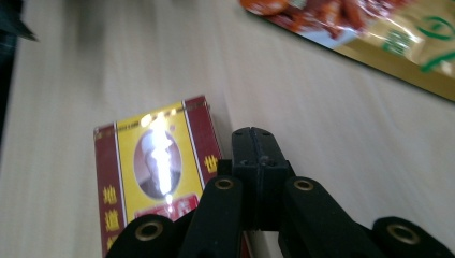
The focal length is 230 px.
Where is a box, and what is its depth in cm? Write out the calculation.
Pixel: (157, 148)
Endpoints: (98, 192), (220, 154)
Apparent size = sqrt((220 - 98)**2 + (192 - 154)**2) = 128 px
Actual size ~ 5.6 cm
Depth = focal length * actual size / apparent size = 230 * 5.6 / 128 = 10.1 cm
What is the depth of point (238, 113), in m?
0.134
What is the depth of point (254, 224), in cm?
7.7
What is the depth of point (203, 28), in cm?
15.9
